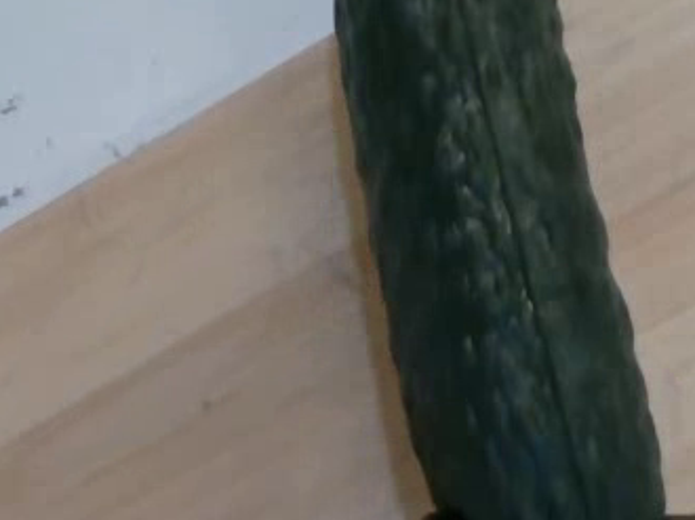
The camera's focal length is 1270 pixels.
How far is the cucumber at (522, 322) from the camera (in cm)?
17.8
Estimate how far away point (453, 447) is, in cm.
17.5
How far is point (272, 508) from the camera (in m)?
0.27
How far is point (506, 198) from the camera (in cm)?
17.4
